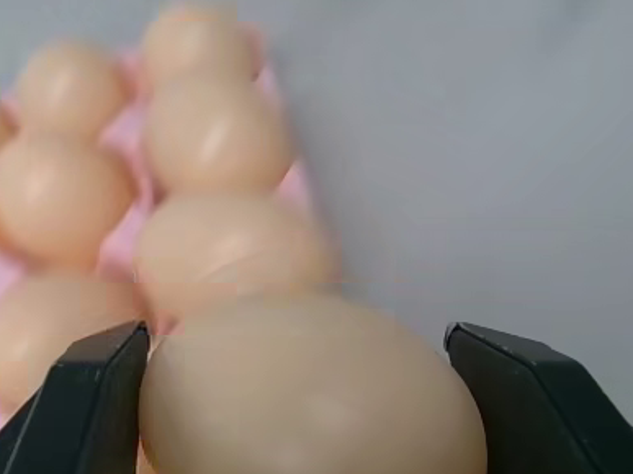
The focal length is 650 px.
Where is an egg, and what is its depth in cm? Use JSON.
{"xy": [314, 440], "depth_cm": 7.7}
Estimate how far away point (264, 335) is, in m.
0.086
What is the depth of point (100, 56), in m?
0.205
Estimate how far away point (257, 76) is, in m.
0.194
